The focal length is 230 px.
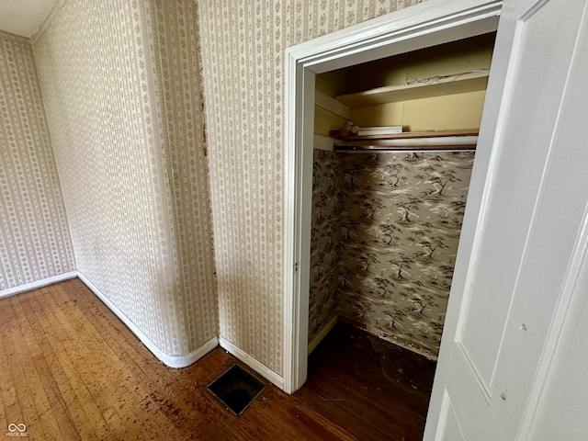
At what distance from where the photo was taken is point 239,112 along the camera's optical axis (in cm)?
141

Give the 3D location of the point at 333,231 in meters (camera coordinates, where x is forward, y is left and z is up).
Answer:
(2.11, -0.36, -0.10)

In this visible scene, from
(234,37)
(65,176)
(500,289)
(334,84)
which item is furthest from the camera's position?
(65,176)

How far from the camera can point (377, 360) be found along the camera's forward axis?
6.28ft

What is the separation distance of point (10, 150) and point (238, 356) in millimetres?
3132

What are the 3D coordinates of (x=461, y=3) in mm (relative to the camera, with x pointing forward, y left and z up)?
(735, -527, 683)

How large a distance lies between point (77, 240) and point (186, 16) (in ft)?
9.16

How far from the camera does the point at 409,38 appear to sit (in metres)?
0.88

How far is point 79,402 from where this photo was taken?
4.91 ft

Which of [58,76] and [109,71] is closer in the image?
[109,71]

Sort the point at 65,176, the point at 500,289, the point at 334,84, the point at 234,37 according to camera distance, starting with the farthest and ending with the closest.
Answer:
the point at 65,176
the point at 334,84
the point at 234,37
the point at 500,289

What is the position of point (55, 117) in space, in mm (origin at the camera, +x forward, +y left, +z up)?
(2428, 2476, 1073)

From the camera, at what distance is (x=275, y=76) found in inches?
48.1

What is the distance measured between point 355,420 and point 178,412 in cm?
110

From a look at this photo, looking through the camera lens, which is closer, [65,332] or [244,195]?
[244,195]

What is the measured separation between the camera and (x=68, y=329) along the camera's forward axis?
2.13 metres

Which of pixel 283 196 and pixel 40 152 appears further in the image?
pixel 40 152

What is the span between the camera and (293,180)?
4.16 feet

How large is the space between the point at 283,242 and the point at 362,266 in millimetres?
1074

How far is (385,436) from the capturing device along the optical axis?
137 cm

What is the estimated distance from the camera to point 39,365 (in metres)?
1.76

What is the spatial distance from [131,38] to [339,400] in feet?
8.41

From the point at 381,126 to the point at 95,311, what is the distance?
10.7 feet
